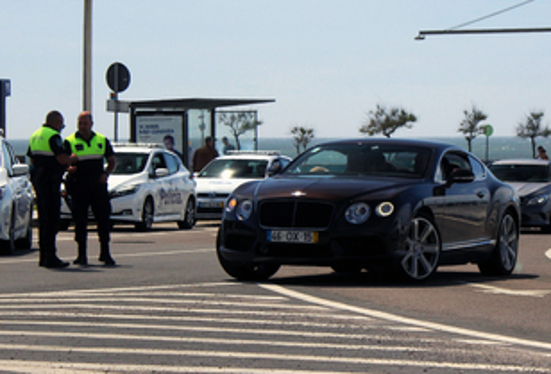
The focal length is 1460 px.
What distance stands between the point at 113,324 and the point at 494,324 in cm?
289

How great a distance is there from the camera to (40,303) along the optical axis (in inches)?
492

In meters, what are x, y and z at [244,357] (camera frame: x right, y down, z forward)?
(-0.19, 1.04, 8.96)

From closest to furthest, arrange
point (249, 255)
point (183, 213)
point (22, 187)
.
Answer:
point (249, 255) → point (22, 187) → point (183, 213)

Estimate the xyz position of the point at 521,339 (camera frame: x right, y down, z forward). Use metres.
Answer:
(1.73, 1.07, 10.18)

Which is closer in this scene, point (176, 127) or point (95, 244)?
point (95, 244)

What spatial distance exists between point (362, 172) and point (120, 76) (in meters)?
20.8

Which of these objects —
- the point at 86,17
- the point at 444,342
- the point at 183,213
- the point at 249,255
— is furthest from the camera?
the point at 86,17

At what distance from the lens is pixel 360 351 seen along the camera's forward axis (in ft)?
30.5

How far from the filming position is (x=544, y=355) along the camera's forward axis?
30.3ft

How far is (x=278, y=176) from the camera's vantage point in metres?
15.7

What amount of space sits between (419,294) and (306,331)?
11.6ft

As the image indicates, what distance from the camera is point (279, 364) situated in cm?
864

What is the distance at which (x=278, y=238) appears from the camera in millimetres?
14405

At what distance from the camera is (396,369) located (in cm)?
850

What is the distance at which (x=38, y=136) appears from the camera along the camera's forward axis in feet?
58.5

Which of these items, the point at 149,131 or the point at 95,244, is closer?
the point at 95,244

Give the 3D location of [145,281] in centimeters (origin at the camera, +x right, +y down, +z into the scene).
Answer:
(-133, 97, 1509)

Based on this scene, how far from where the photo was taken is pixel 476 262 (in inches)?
652

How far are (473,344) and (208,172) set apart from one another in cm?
2567

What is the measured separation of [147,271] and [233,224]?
2397 mm

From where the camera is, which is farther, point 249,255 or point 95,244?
point 95,244

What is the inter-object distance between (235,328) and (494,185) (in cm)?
697
